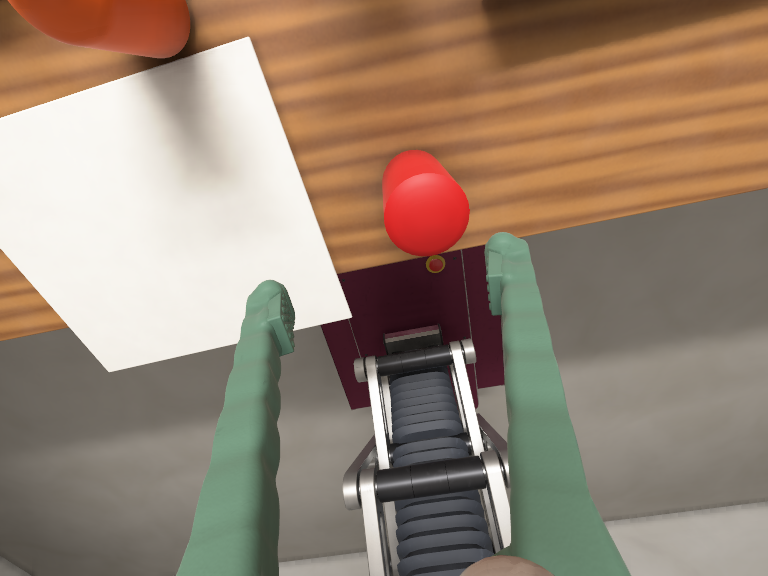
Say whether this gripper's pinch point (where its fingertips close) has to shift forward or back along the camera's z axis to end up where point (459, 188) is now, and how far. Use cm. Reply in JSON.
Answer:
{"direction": "forward", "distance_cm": 2.8}

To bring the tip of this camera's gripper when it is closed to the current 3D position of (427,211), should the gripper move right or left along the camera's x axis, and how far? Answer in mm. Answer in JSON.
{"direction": "right", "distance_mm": 25}

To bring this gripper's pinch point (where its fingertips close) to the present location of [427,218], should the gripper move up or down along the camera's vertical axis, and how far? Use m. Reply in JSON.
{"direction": "up", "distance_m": 0.037}

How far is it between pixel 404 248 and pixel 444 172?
5.2 centimetres

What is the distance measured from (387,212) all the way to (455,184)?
4.2cm

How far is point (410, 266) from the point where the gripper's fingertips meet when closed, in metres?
0.686

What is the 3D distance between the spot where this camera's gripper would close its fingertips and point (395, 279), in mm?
699

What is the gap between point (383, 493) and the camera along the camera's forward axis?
1.656 feet

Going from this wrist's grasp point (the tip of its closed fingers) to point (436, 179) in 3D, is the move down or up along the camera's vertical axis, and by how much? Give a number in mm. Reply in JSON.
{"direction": "up", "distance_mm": 57}

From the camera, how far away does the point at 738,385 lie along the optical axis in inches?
57.10

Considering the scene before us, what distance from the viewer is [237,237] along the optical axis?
12.06 inches

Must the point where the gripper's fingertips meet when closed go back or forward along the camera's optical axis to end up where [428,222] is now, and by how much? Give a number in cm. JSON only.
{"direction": "forward", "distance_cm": 3.3}

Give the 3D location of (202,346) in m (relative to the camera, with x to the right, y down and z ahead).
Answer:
(-0.191, 0.062, 0.365)

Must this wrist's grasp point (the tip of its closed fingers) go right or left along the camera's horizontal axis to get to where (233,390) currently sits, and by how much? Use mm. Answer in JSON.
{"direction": "left", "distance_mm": 45}

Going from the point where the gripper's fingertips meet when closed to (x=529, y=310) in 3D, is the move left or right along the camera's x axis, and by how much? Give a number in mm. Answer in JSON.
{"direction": "right", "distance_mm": 44}

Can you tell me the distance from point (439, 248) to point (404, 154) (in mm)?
94

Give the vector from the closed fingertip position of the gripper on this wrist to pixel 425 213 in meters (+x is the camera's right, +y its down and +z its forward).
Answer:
(0.023, -0.039, 0.031)

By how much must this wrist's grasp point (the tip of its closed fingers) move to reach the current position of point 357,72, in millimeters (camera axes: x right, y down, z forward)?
(-20, -150, 76)

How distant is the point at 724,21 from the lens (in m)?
0.238

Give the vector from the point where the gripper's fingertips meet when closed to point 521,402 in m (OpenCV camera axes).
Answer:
(0.029, 0.029, -0.098)
